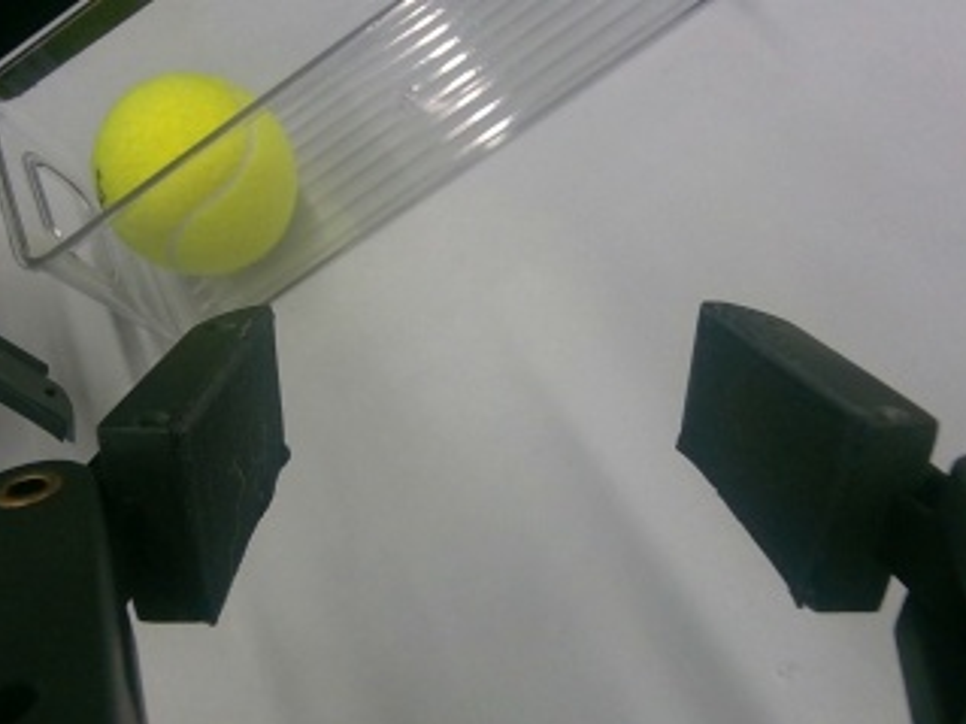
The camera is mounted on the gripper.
Question: Measure the width of the tennis ball from the image.
Answer: 0.063 meters.

Question: If I'm looking through this camera, how far away is the tennis ball?
Answer: 0.211 meters.

